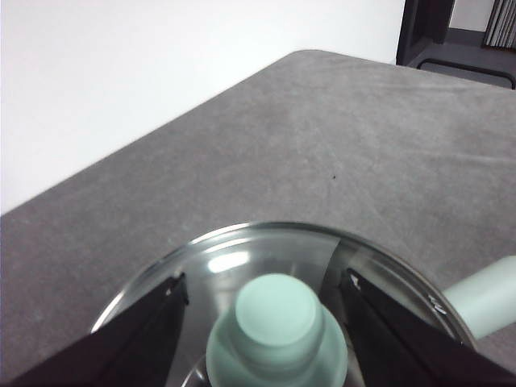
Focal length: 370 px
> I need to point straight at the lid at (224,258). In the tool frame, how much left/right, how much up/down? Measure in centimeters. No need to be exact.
Go 2 centimeters left and 3 centimeters down.
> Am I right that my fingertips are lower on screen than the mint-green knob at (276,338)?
No.
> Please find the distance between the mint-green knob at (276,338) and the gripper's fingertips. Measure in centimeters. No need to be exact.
2 centimeters.
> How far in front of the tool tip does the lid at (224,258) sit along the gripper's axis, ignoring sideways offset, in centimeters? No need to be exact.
7 centimeters.
